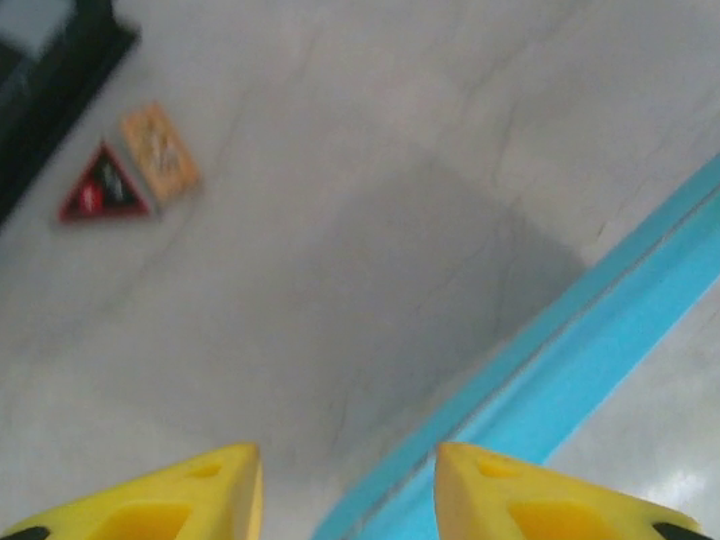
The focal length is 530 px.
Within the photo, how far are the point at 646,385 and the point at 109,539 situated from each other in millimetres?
318

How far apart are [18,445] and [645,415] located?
0.360m

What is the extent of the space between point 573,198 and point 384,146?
12.4 cm

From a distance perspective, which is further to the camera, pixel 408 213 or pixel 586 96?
pixel 586 96

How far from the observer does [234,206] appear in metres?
0.328

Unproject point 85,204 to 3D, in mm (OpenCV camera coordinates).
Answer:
(-168, -40, 316)

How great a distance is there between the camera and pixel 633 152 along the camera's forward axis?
344 millimetres

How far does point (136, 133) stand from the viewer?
0.321 meters

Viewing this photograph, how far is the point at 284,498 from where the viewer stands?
291 millimetres

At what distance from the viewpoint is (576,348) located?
175mm

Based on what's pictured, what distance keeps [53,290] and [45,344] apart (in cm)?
3.2

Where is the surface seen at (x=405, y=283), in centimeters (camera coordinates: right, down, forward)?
(2.7, 0.8, 32.0)

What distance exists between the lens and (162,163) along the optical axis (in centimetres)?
31.7

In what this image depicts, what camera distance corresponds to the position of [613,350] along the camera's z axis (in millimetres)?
175

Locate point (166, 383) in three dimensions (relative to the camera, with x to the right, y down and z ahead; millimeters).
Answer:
(-112, 66, 303)

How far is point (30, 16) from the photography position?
30.8 centimetres

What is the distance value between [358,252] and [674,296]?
18.0cm

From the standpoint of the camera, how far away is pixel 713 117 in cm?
35.2

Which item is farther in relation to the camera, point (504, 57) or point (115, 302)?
point (504, 57)

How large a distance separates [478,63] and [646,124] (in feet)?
0.383

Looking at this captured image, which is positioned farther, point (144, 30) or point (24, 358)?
point (144, 30)
